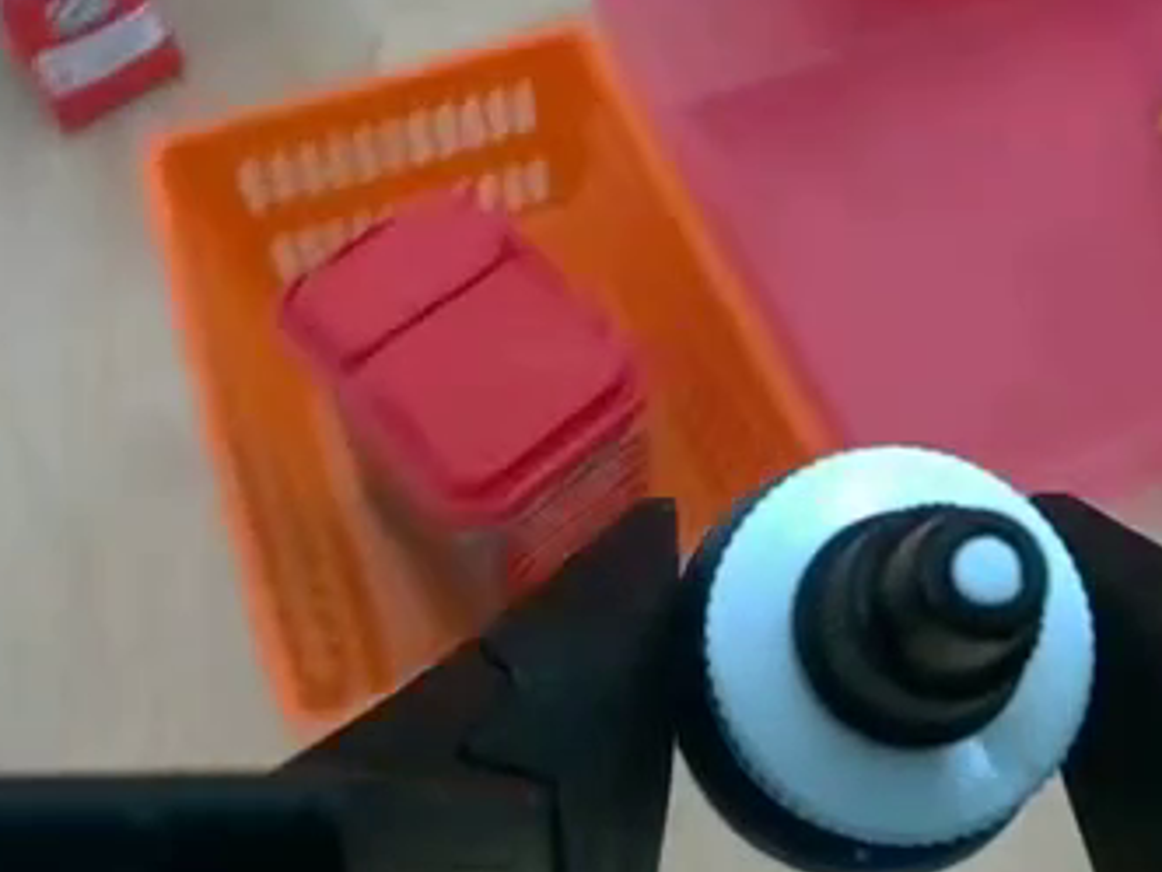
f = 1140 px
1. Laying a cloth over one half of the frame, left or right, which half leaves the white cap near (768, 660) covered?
right
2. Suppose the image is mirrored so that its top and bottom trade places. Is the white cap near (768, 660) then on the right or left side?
right
